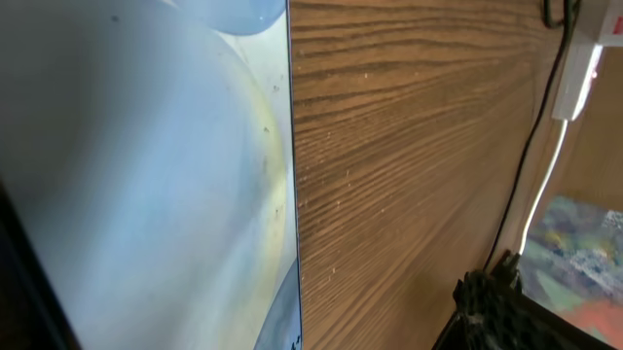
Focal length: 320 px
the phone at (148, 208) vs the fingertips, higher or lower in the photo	higher
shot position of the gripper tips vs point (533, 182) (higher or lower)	lower
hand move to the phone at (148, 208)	4.0 cm left, 3.0 cm up, 0.4 cm back
